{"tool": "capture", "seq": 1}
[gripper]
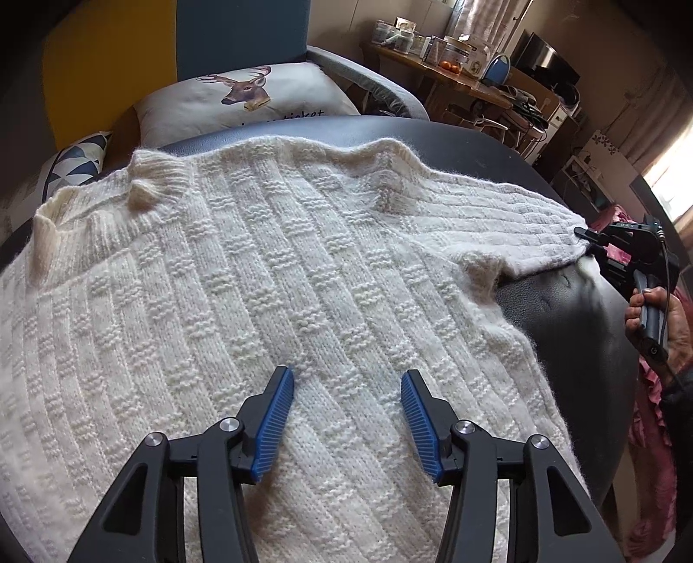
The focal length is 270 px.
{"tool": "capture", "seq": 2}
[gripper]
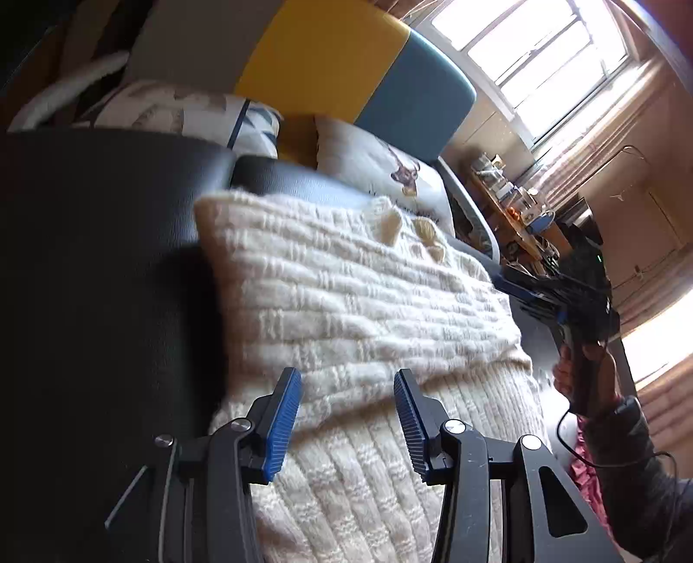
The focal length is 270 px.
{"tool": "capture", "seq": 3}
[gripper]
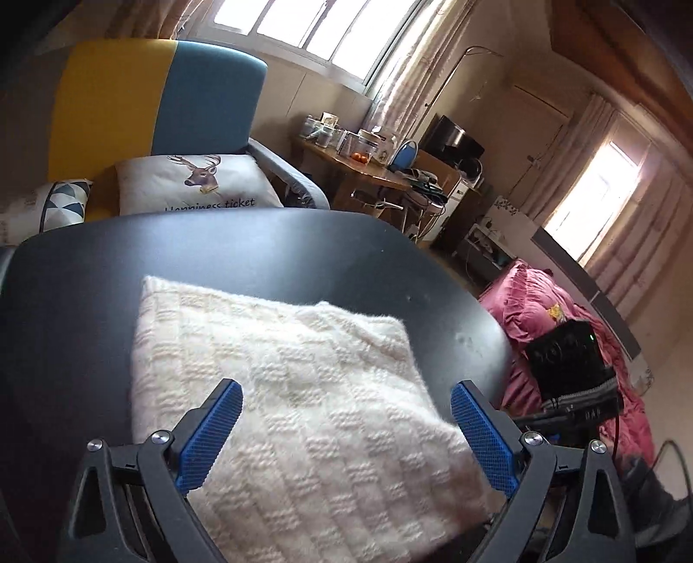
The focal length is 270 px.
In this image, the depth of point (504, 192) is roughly 2.223 meters.
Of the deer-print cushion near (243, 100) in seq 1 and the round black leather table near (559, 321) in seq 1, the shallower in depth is the round black leather table.
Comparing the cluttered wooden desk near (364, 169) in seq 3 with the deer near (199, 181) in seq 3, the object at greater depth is the cluttered wooden desk.
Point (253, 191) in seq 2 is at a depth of 0.235 meters.
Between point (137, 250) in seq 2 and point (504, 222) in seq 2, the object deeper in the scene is point (504, 222) in seq 2.
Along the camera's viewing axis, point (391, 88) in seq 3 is 1.145 meters out.
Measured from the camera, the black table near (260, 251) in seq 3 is 0.375 meters away.
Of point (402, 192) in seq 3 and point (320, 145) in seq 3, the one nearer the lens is point (320, 145) in seq 3.
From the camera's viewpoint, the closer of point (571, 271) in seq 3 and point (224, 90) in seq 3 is point (224, 90) in seq 3.
